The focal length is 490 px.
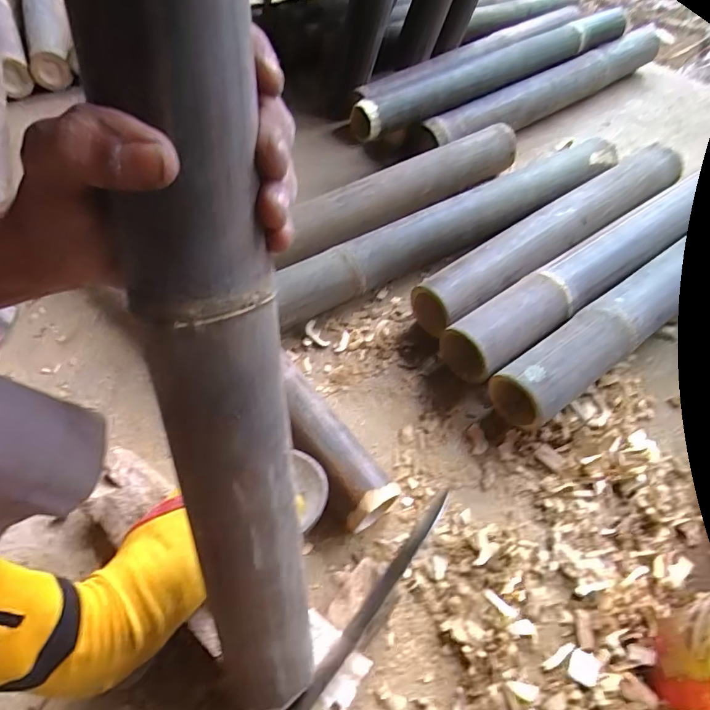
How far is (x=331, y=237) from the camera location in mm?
622

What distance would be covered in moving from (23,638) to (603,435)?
50.6 centimetres

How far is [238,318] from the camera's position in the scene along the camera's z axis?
19.0 centimetres

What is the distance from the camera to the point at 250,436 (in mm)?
219

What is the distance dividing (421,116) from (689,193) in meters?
0.36

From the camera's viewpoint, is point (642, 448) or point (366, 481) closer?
point (366, 481)

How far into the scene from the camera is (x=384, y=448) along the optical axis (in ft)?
1.71

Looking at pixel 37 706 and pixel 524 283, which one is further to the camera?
pixel 524 283

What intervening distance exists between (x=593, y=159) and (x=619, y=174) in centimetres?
3.9

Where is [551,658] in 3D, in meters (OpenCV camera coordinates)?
(0.164, 0.253, 0.409)

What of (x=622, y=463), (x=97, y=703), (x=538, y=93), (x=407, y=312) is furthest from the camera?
(x=538, y=93)

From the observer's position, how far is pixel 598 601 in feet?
1.40

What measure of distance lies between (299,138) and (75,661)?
791 millimetres

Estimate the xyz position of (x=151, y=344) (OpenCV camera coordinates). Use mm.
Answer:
(-81, -4, 195)

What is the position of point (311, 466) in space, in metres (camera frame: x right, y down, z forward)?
(-0.037, 0.095, 0.417)

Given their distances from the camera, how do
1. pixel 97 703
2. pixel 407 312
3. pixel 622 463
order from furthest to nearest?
pixel 407 312 > pixel 622 463 > pixel 97 703

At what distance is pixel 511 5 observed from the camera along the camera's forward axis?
0.89 metres

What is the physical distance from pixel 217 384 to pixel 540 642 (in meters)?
0.38

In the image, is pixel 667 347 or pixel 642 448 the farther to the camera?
pixel 667 347

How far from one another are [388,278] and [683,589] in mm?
437

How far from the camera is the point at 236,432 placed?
0.21m

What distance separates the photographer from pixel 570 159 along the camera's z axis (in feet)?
2.20

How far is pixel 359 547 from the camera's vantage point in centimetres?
46.4
